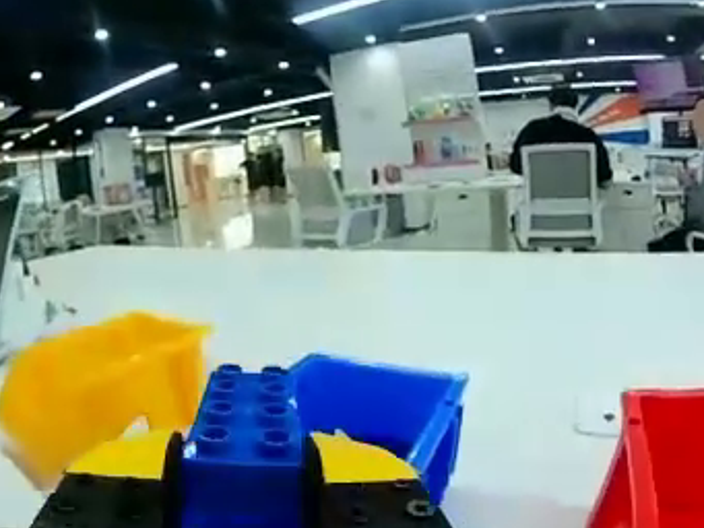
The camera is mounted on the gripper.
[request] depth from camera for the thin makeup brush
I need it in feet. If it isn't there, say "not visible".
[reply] not visible
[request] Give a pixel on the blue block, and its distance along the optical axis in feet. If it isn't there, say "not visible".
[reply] (246, 444), 0.3 feet
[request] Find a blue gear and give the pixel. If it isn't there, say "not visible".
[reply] not visible
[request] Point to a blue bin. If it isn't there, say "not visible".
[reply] (407, 403)
